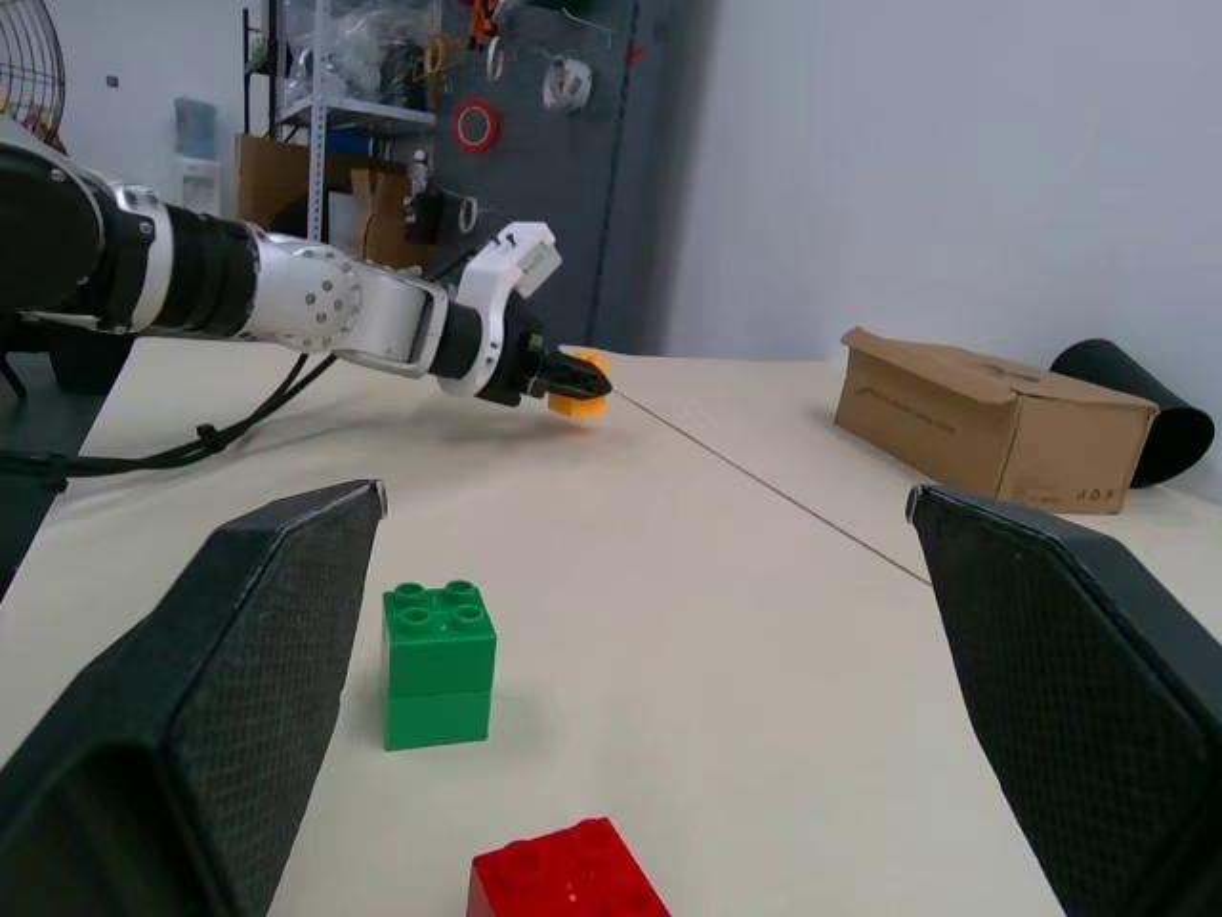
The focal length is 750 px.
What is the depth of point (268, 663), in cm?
6.7
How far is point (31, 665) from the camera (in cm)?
23.3
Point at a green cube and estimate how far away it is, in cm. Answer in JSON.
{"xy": [442, 661], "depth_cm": 22.0}
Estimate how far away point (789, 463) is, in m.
0.55
